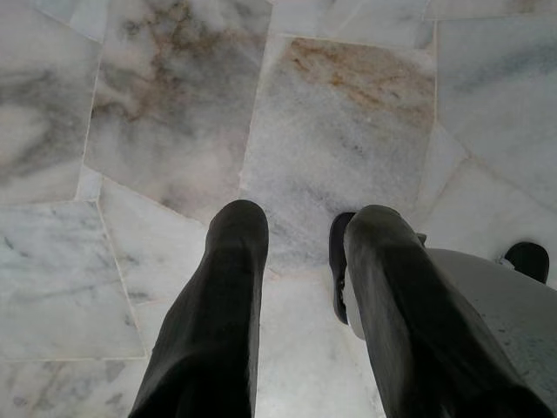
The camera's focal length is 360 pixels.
The distance from the camera to the spot at 67,307 comes out to 0.70 m.
The distance from the camera to the spot at 337,308 is 0.62 m.
The direct distance between the spot at 74,272 and the spot at 397,165 works out to 0.65 m.
From where the picture was taken, the spot at 277,99 is about 0.63 m away.
